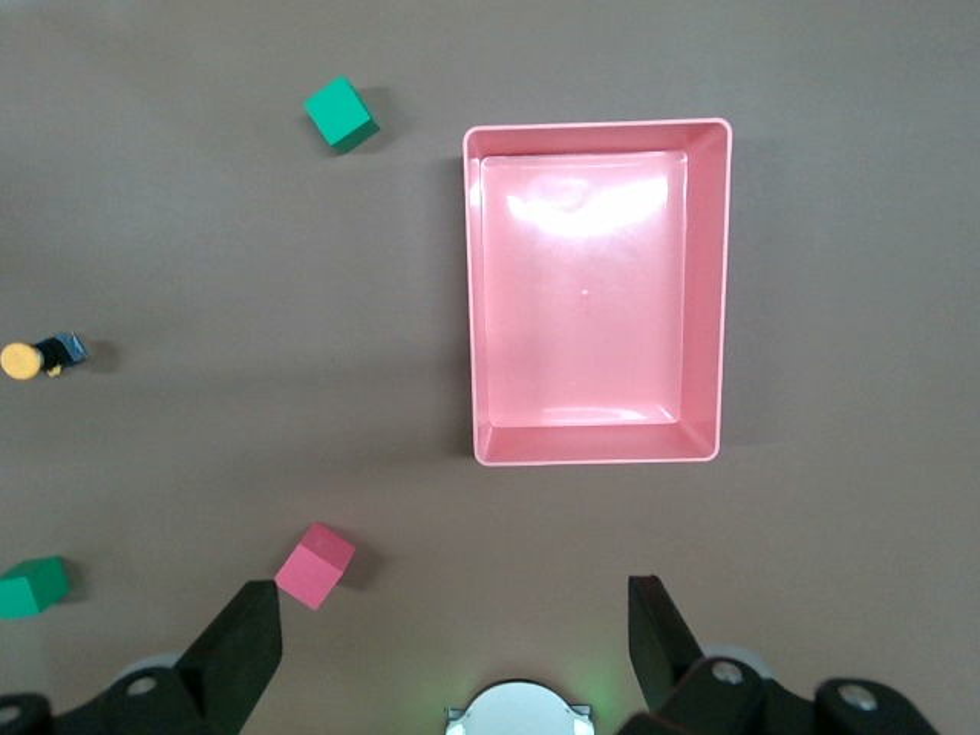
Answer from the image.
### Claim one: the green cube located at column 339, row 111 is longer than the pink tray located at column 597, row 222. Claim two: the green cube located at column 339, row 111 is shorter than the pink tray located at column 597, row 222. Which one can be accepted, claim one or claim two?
Claim two

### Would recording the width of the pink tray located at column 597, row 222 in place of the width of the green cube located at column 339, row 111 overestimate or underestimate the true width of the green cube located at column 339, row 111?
Overestimate

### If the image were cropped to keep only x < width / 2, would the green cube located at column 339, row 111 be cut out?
No

